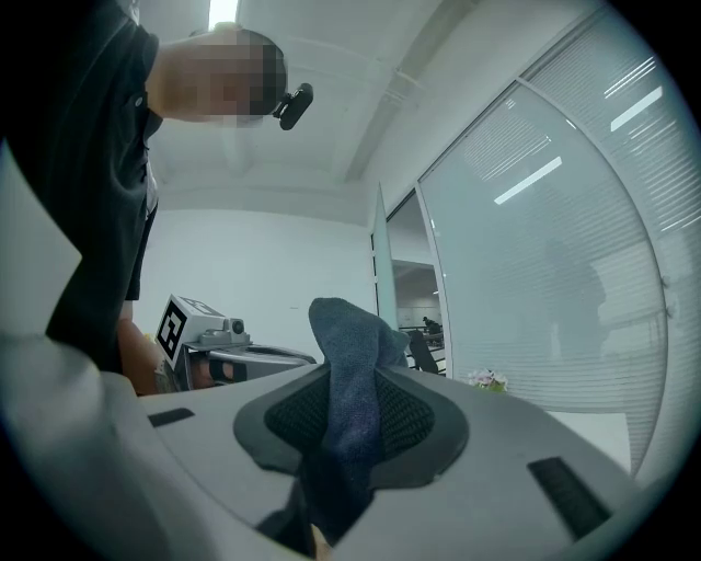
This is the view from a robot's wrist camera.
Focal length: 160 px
the surface at x=354, y=272 range from camera (centimetres): 188
the surface at x=298, y=271 range from camera (centimetres): 171
the surface at x=394, y=169 range from camera (centimetres): 152
the surface at x=363, y=402 range from camera (centimetres): 8
the surface at x=279, y=344 range from camera (centimetres): 148
the surface at x=323, y=196 range from camera (centimetres): 206
